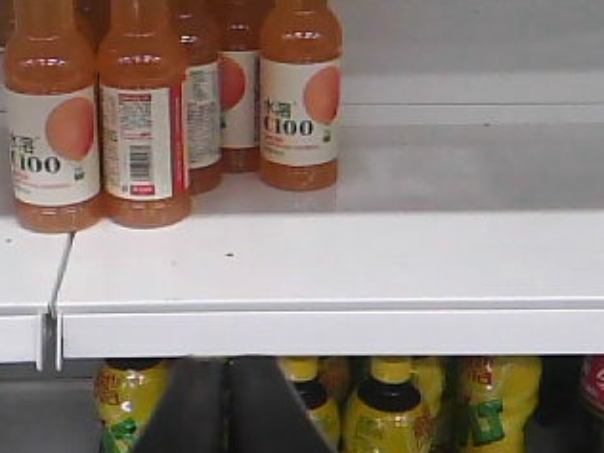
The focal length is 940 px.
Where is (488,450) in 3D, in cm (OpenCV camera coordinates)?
(15.4, 18.7, 81.9)

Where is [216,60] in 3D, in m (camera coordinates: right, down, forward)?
(-0.064, -0.125, 0.706)

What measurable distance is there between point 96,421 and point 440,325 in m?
0.48

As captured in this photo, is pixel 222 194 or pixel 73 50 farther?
pixel 222 194

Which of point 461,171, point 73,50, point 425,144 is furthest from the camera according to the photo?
point 425,144

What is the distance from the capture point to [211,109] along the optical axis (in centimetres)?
71.6

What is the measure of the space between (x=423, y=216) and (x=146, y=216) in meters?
0.20

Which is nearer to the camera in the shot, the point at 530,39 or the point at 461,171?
the point at 461,171

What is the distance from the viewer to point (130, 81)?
63.2 centimetres

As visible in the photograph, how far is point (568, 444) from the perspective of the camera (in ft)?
3.03

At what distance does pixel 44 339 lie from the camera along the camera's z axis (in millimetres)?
574

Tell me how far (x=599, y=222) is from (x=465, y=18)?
25.2cm

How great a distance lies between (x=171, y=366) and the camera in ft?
2.44

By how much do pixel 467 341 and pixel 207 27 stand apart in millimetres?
292

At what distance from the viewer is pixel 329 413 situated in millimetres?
717

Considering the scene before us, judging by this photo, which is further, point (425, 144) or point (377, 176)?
point (425, 144)

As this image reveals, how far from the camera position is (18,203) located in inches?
26.24

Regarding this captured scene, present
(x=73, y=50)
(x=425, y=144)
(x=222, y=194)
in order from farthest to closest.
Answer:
(x=425, y=144) > (x=222, y=194) > (x=73, y=50)

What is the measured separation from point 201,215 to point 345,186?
125 millimetres

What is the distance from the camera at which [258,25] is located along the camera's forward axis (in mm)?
736

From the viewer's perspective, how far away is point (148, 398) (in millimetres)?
746

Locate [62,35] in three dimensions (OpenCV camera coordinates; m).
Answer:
(-0.160, -0.128, 0.620)

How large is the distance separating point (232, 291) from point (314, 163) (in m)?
0.18
